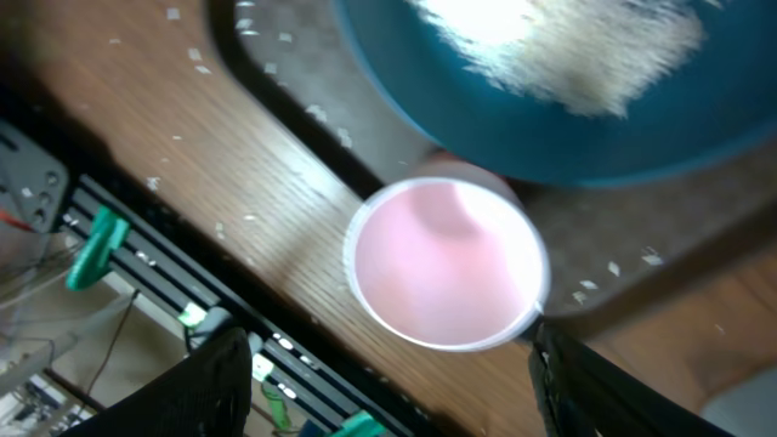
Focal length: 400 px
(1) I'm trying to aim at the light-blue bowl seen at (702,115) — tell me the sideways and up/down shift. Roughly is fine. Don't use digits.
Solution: right: one hundred thirty-three millimetres / up: forty-two millimetres
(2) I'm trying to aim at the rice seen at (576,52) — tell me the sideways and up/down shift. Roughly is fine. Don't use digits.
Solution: right: eighty-nine millimetres / up: sixty-five millimetres
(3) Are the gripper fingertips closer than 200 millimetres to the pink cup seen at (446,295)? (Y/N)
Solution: Y
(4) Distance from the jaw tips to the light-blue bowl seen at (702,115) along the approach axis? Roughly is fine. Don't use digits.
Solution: ninety-six millimetres
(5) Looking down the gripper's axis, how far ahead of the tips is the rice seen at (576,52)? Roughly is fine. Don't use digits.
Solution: one hundred twenty-eight millimetres
